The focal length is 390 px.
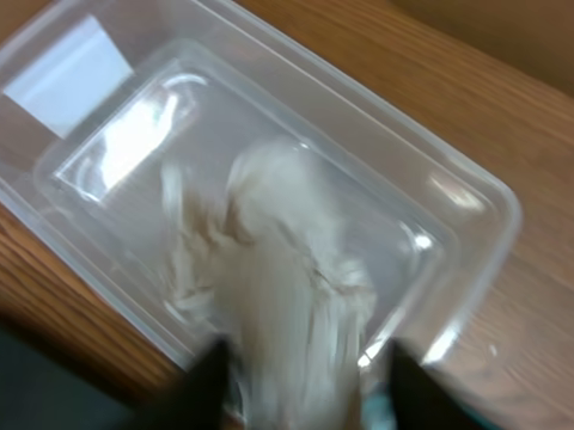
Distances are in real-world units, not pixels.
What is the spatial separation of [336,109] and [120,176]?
196 mm

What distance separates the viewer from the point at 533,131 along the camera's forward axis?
1.091ft

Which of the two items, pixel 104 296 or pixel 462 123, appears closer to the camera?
pixel 104 296

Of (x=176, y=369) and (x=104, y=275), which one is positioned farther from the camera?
(x=104, y=275)

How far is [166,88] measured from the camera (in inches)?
14.30

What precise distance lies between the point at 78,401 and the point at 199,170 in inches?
7.76

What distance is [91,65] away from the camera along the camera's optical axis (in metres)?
0.35

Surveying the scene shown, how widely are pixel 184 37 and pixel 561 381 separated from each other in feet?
1.38

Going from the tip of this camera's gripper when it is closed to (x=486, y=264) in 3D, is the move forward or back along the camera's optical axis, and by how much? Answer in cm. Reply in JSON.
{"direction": "forward", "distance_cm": 10.8}

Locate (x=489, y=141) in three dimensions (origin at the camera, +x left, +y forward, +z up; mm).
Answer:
(-180, 333, 65)

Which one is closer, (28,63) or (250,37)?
(250,37)

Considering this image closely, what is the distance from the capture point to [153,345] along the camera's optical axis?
0.987 ft

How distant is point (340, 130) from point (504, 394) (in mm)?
232

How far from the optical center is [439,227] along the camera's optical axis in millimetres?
312

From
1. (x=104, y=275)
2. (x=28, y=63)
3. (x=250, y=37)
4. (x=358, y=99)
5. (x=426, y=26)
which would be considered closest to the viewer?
(x=358, y=99)

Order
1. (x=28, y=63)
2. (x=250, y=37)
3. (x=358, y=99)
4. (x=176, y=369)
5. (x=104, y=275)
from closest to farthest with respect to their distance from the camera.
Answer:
(x=358, y=99) → (x=250, y=37) → (x=176, y=369) → (x=104, y=275) → (x=28, y=63)

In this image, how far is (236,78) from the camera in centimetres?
35.3

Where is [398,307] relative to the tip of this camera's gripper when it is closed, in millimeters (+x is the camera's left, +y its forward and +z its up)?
(-82, 200, -38)

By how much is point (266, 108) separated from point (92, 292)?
0.21 meters

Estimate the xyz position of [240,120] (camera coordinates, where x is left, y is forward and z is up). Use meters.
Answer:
(0.040, 0.350, 0.085)

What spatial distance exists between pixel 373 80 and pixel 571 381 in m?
0.29

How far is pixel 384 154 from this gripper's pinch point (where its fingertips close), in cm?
20.7

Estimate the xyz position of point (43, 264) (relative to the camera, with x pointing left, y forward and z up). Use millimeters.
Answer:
(197, 325, -40)

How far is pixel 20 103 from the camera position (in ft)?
1.14

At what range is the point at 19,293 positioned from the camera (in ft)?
1.05

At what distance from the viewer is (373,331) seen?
0.29 m

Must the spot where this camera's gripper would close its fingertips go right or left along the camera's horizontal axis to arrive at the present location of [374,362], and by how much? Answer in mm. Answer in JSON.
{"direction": "right", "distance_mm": 60}
